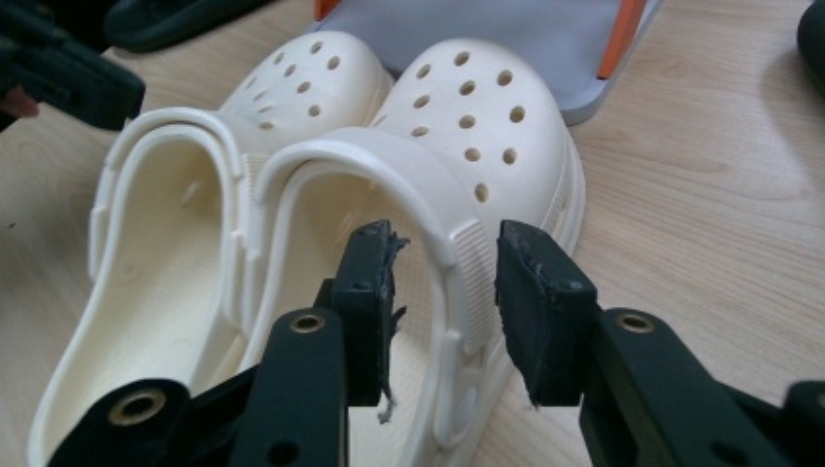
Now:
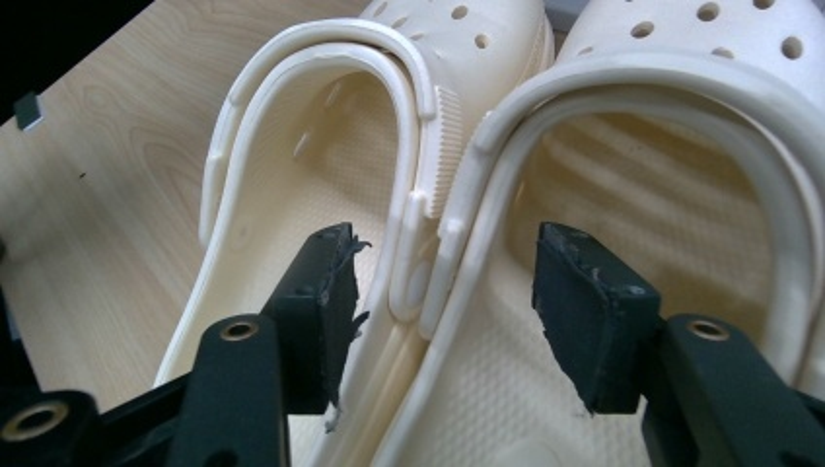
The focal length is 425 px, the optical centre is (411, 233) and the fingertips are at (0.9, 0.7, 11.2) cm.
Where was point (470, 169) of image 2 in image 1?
[256, 214]
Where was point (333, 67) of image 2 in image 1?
[179, 140]
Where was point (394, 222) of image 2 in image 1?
[223, 255]
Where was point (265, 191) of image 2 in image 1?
[152, 233]
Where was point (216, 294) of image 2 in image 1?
[104, 321]
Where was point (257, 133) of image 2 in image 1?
[132, 190]
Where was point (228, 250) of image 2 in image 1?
[114, 283]
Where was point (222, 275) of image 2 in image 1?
[110, 306]
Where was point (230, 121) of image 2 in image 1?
[109, 182]
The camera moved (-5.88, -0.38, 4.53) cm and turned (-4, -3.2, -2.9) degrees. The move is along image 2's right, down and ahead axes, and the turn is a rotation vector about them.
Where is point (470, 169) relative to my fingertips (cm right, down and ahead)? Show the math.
In image 1: (256, 214)
Lens distortion: small
With the camera's turn undone = (256, 214) rotated by (4, 3.2, 2.9) degrees = (283, 178)
Shift in x = 283 − 470 = -187 px
Pixels from centre = 283 − 411 = -128 px
Depth = (focal length × move right − pixels from centre × move ahead) ÷ shift = (425 × (-5.88) − (-128) × 4.53) ÷ (-187) = (-2499 − (-579.84)) ÷ (-187) = -1919.16 ÷ (-187) = 10.3 cm
Right of the camera = (x − centre x) × depth ÷ focal length = (470 − 411) × 10.3 ÷ 425 = 1.4 cm
Down from the camera = (y − centre y) × depth ÷ focal length = (169 − 233) × 10.3 ÷ 425 = -1.6 cm
Offset = (right, down, depth) − fingertips = (1.4, -1.6, 10.3) − (0.9, 0.7, 11.2) = (0.5, -2.3, -0.9) cm
If I closed now, would that point be between the fingertips? no
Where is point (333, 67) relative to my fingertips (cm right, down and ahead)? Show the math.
In image 1: (179, 140)
Lens distortion: small
With the camera's turn undone = (179, 140) rotated by (4, 3.2, 2.9) degrees = (211, 100)
Shift in x = 211 − 333 = -122 px
Pixels from centre = 211 − 411 = -200 px
Depth = (focal length × move right − pixels from centre × move ahead) ÷ shift = (425 × (-5.88) − (-200) × 4.53) ÷ (-122) = (-2499 − (-906)) ÷ (-122) = -1593 ÷ (-122) = 13.1 cm
Right of the camera = (x − centre x) × depth ÷ focal length = (333 − 411) × 13.1 ÷ 425 = -2.4 cm
Down from the camera = (y − centre y) × depth ÷ focal length = (67 − 233) × 13.1 ÷ 425 = -5.1 cm
Offset = (right, down, depth) − fingertips = (-2.4, -5.1, 13.1) − (0.9, 0.7, 11.2) = (-3.3, -5.8, 1.9) cm
If I closed now, would that point be between the fingertips? no
